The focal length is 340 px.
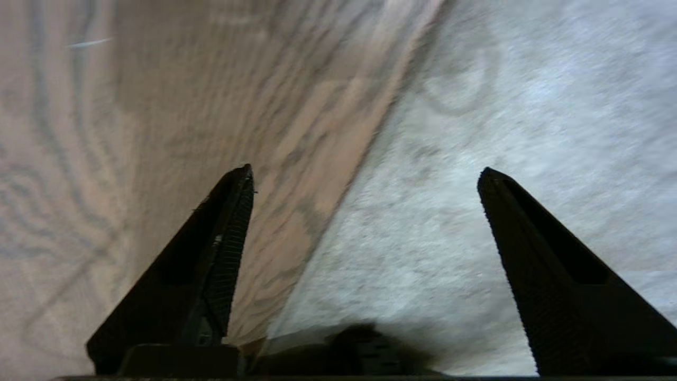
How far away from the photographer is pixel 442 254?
1.400 ft

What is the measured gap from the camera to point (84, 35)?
0.622ft

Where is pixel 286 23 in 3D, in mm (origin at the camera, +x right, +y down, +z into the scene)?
(-30, -102, 204)

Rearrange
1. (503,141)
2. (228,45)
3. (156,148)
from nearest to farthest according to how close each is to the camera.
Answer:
(228,45), (156,148), (503,141)

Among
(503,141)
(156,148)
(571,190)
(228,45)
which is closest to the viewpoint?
(228,45)

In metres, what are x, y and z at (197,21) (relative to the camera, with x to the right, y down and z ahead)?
(-0.080, -0.098, 0.195)

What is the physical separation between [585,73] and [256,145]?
0.26 meters

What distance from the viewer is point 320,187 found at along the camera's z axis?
0.31 metres

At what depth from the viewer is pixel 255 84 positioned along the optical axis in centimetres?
23.0

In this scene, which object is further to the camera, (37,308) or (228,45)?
(37,308)

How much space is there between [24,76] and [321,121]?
7.07 inches

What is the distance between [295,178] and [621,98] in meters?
0.29

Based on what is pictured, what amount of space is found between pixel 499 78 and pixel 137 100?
25.3 cm

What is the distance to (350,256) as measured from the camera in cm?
39.6

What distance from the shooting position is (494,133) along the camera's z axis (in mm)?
297

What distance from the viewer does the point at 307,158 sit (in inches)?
11.21

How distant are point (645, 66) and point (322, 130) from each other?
0.26m

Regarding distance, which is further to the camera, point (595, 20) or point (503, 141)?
point (503, 141)

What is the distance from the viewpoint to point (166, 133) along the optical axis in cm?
24.3

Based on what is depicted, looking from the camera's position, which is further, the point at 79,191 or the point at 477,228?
the point at 477,228

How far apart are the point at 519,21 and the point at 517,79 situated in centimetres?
4.6

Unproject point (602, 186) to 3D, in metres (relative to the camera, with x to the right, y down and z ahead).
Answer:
(0.303, -0.010, 0.391)

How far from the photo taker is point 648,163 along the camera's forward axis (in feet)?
1.22
